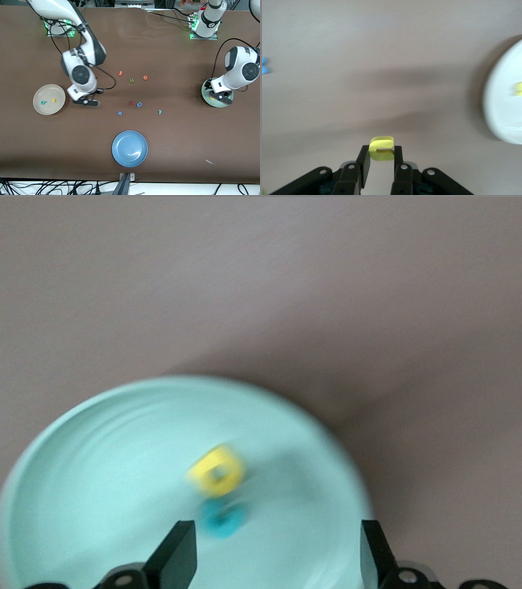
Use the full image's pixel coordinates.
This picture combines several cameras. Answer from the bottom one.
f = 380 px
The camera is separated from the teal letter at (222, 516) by 8.7 inches.
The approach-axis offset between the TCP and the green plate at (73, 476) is 1.7 inches.
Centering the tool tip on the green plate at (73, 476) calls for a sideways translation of 4.5 inches to the left.
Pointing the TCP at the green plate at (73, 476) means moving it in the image up.
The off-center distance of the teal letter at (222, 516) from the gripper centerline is 1.4 inches to the left.
